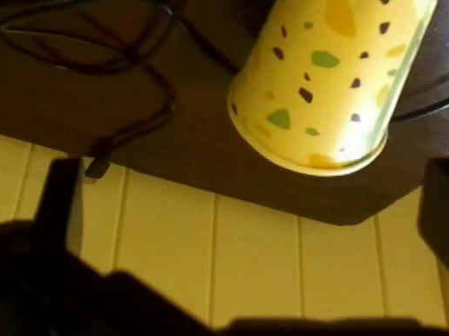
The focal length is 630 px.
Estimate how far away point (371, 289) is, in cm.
54.3
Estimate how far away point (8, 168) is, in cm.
49.1
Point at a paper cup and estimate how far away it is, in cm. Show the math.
Pixel: (316, 89)
Edge pixels: (273, 7), (406, 74)
Apparent size = sqrt((406 - 273)^2 + (74 - 7)^2) = 149 px
Real size: about 6.7 cm
Distance from the camera = focal length * real size / apparent size = 630 * 6.7 / 149 = 28.3 cm
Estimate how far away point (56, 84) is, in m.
0.43
